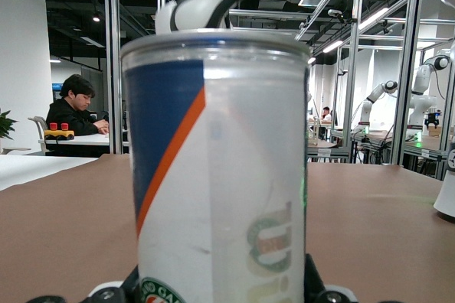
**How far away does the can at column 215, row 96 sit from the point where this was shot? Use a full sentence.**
Relative to the camera, the can at column 215, row 96 sits at a depth of 3.4 inches.

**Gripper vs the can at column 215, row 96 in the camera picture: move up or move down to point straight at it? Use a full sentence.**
For pointing at the can at column 215, row 96, the required shift in the wrist image is up.

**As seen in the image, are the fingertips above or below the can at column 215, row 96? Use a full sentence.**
In the image, the fingertips are below the can at column 215, row 96.

